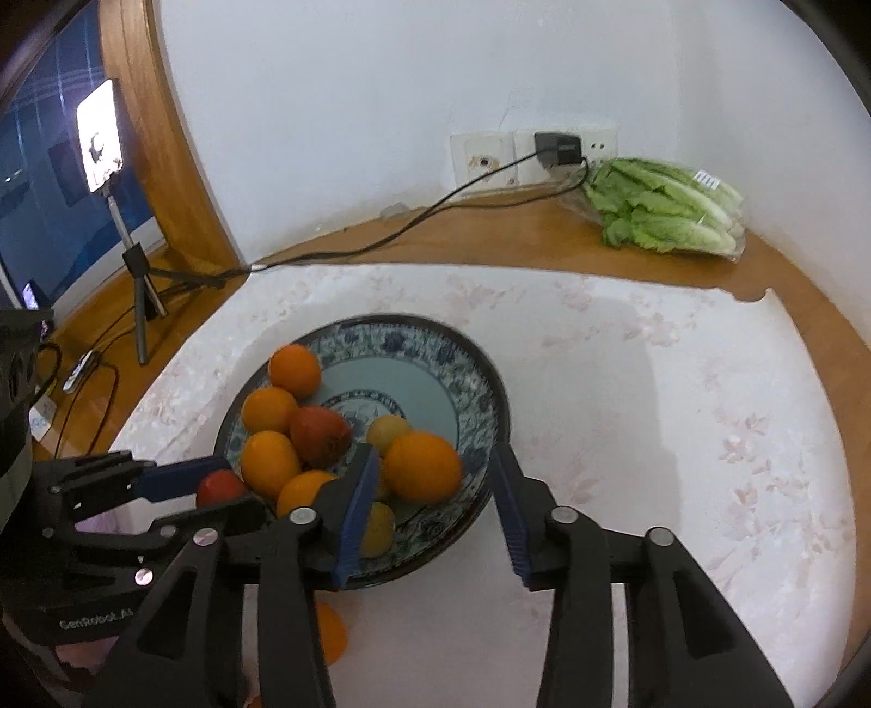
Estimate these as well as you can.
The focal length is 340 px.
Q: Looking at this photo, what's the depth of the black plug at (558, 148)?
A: Approx. 33 cm
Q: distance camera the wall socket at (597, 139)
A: Approx. 38 cm
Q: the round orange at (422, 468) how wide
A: Approx. 3 cm
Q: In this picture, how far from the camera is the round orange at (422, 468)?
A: Approx. 13 cm
